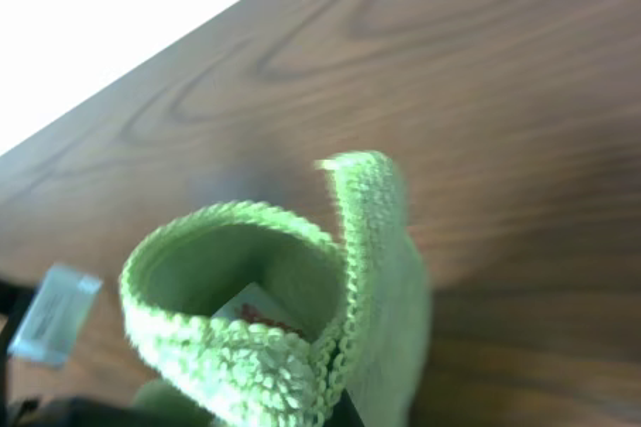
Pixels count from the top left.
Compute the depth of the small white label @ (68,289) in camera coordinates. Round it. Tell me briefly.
Roughly 20 centimeters from the viewpoint.
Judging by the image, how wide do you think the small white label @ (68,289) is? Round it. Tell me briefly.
Somewhere near 2 centimeters.
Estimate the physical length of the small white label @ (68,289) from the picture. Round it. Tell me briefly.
Roughly 4 centimeters.
